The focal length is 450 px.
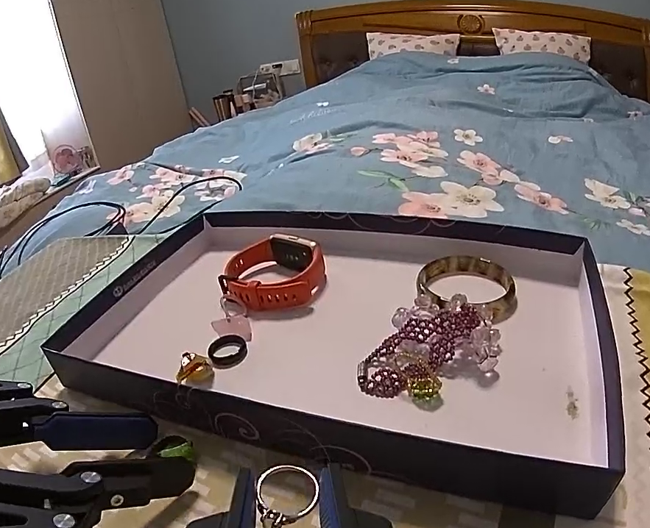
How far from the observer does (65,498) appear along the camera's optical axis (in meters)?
0.111

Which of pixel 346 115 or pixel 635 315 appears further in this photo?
pixel 346 115

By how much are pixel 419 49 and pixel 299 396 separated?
2021mm

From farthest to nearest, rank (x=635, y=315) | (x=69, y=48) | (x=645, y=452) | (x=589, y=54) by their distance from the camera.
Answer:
(x=69, y=48) > (x=589, y=54) > (x=635, y=315) > (x=645, y=452)

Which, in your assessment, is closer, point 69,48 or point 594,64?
point 594,64

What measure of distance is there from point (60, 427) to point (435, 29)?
2.241 m

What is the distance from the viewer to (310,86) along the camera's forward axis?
7.721ft

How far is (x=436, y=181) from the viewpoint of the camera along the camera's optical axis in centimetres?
61.3

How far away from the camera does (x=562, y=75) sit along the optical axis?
150.8 cm

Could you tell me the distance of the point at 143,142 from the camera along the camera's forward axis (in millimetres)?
2580

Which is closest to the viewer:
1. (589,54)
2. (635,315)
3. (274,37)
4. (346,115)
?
(635,315)

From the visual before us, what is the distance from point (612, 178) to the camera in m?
0.760

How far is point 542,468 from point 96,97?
8.857 feet

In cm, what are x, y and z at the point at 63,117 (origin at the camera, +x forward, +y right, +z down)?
(222.2, -145.0, -94.0)

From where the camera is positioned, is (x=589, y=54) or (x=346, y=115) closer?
(x=346, y=115)

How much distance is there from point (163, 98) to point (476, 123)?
231.0 cm

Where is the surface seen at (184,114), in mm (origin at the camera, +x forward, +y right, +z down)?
(2857, -907, -1053)

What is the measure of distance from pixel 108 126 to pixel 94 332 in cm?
248.7

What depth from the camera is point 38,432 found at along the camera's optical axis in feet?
0.510

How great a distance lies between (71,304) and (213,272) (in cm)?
12.9

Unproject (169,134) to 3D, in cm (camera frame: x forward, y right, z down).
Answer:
(276.3, -97.4, -88.9)

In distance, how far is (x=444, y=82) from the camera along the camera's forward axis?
5.369ft

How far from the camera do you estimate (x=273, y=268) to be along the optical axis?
0.330 meters
